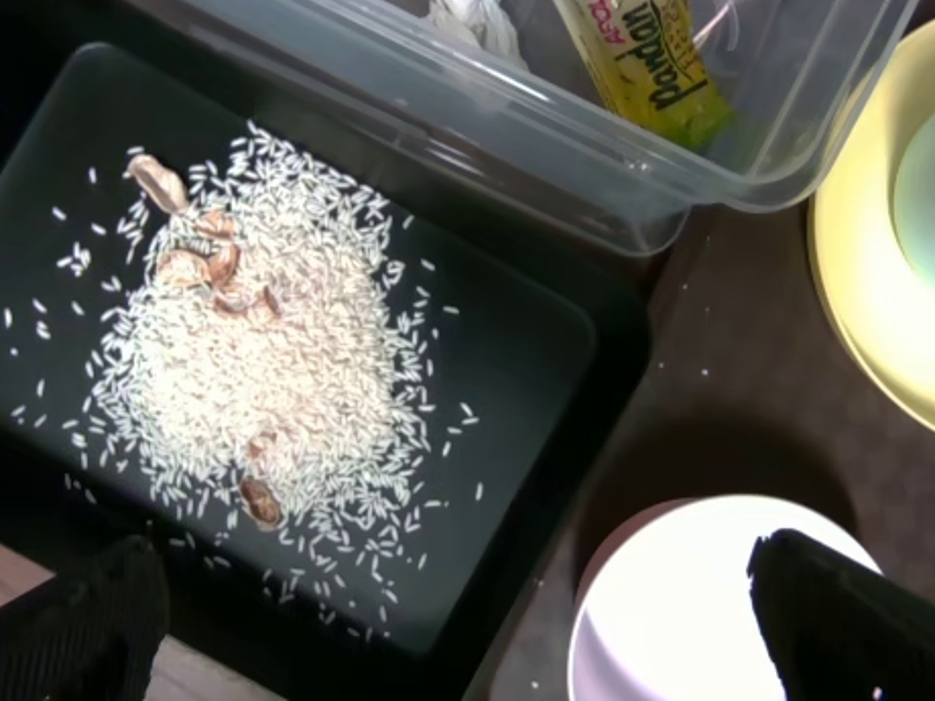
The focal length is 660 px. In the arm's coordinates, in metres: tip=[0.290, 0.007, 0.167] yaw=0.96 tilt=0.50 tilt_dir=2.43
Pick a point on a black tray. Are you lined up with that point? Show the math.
Black tray: pixel (68, 82)
Where the gripper would land: (425, 438)
Gap right in the picture ≈ -0.147 m
Gap up in the picture ≈ 0.142 m
Picture right, in the arm's axes = (cos(yaw), sin(yaw)) = (cos(0.96), sin(0.96)) = (0.574, 0.819)
Picture up, in the arm's axes = (-sin(yaw), cos(yaw)) = (-0.819, 0.574)
Move = gap right × picture right + gap up × picture up = -0.147 × (0.574, 0.819) + 0.142 × (-0.819, 0.574) = (-0.201, -0.039) m
New position = tip + move = (0.290, 0.007) + (-0.201, -0.039) = (0.089, -0.032) m
Distance to move = √((-0.201)² + (-0.039)²) = 0.205 m
Lined up (within 0.02 m)? 0.205 ≥ 0.02, so no
